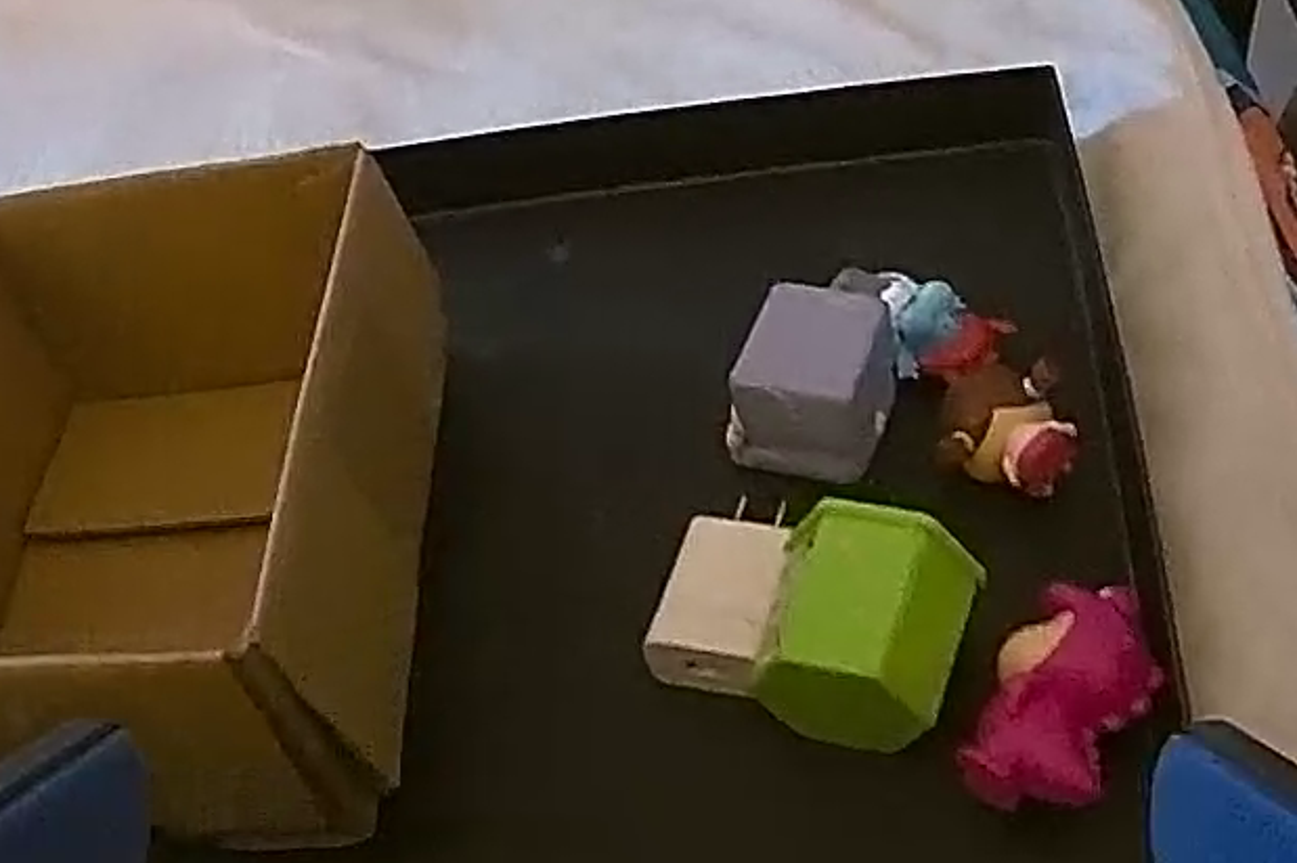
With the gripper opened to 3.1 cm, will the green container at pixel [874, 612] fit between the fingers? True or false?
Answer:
false
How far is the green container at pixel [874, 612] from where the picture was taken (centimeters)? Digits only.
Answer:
37.0
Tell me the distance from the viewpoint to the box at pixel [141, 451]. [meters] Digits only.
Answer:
0.516
